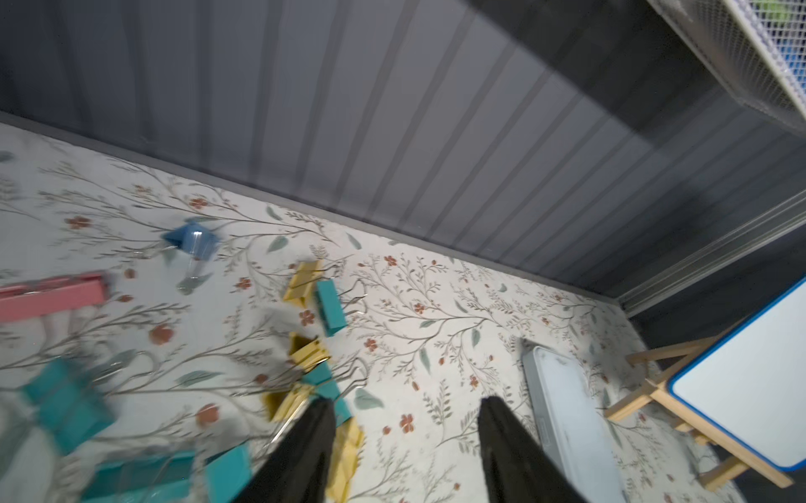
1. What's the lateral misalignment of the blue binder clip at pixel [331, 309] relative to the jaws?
7.2 cm to the left.
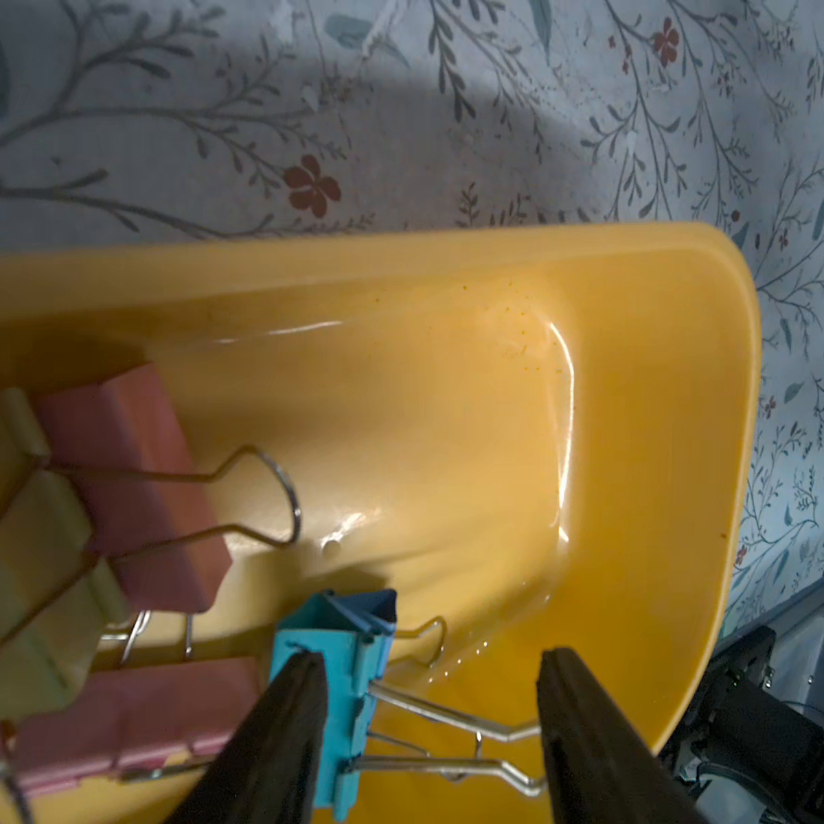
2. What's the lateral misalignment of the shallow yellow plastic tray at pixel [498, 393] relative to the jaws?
2.6 cm to the right.
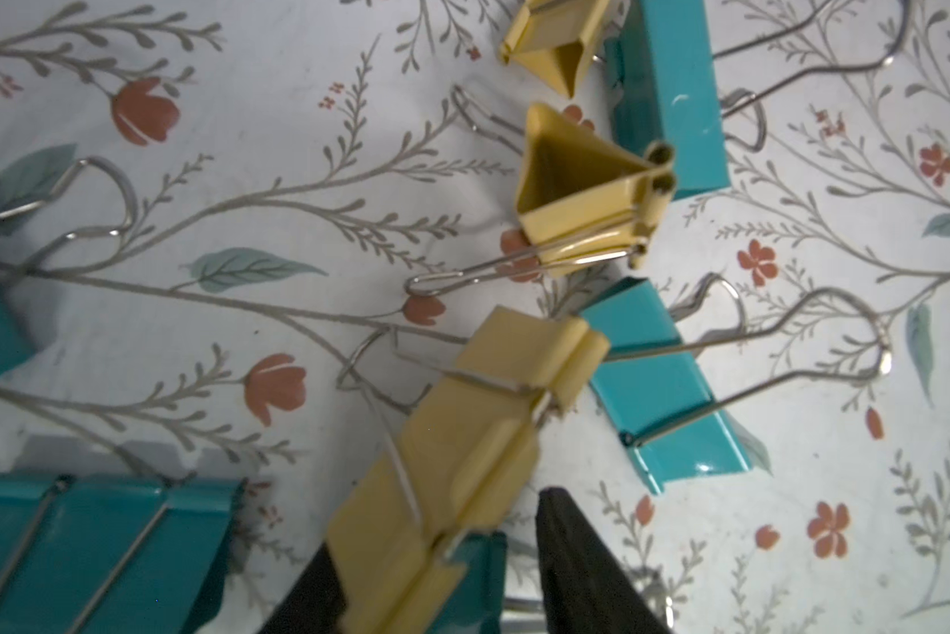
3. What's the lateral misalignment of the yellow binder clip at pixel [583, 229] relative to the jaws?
3.0 cm to the right.
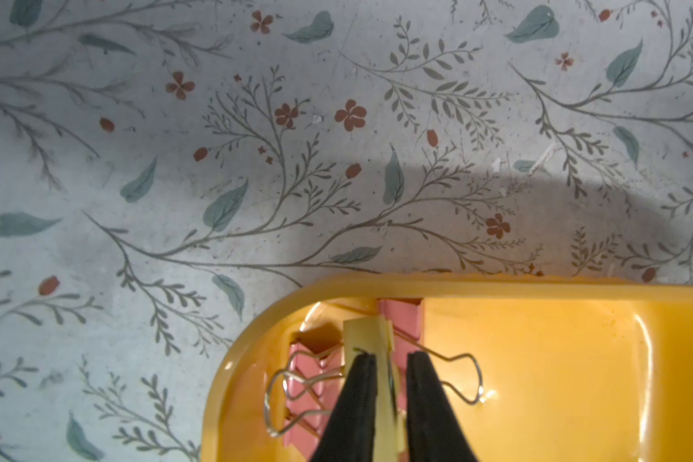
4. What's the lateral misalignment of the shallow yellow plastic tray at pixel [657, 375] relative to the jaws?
16.1 cm to the right.
